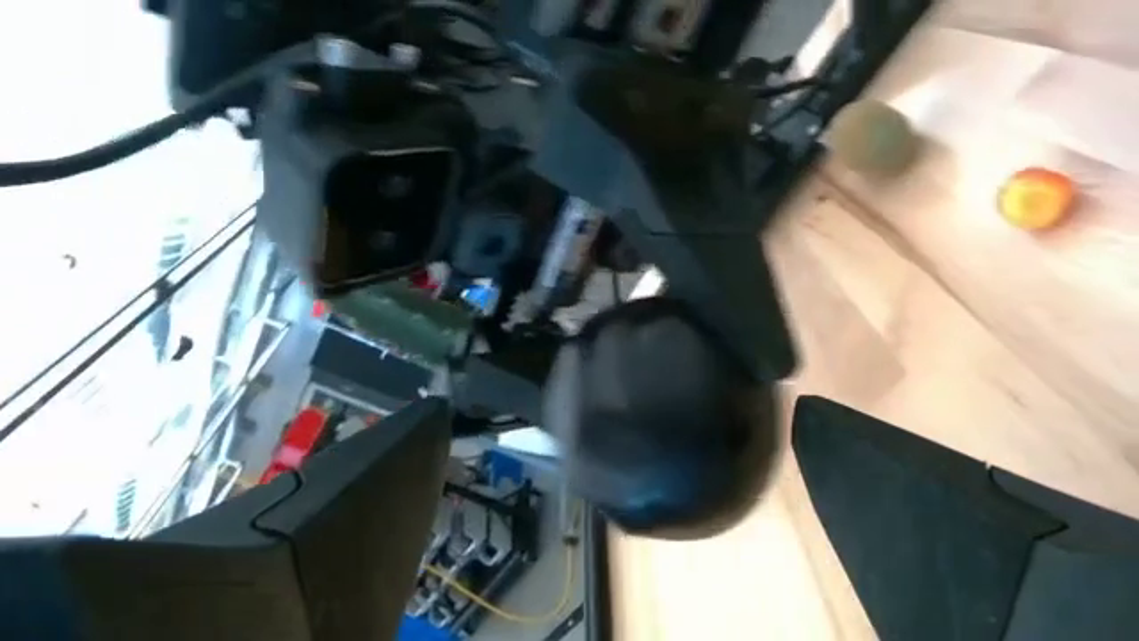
<question>In this picture, how far from the camera is the ball near (668, 419)?</question>
<answer>Approximately 11.8 cm.</answer>
<question>check: width of the ball near (668, 419) < 3 cm? Answer yes or no.</question>
<answer>No.</answer>
